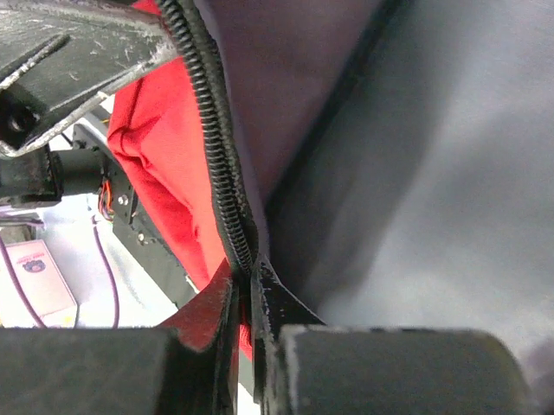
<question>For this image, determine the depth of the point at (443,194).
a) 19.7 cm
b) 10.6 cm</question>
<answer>a)</answer>
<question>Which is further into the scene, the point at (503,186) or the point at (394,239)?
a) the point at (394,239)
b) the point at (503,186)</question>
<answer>a)</answer>
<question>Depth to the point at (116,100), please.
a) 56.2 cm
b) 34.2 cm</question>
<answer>b)</answer>
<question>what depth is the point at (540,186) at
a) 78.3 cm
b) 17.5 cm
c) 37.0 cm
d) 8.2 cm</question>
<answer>b)</answer>
